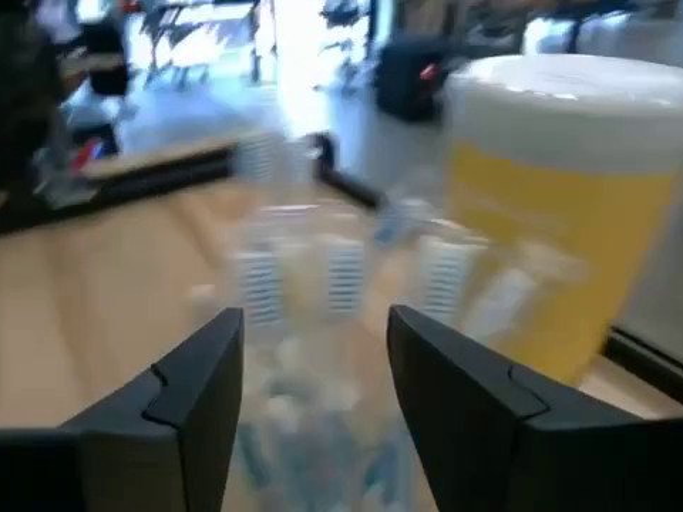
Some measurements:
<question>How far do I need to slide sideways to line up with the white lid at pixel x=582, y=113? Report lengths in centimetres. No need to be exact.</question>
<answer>right 11</answer>
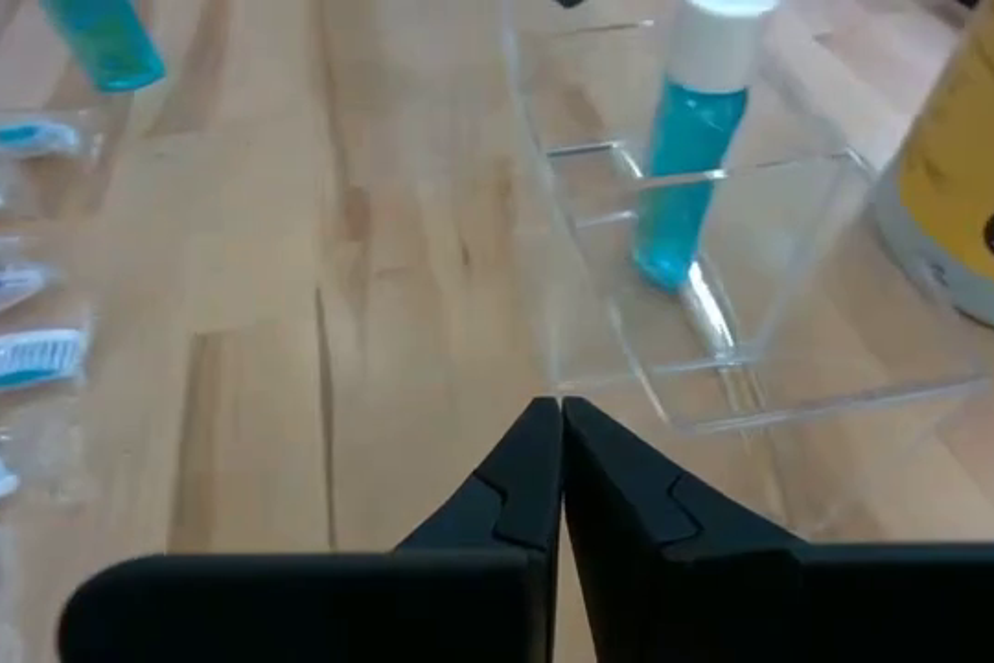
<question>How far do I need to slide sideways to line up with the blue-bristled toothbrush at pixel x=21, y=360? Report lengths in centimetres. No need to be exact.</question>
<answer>left 17</answer>
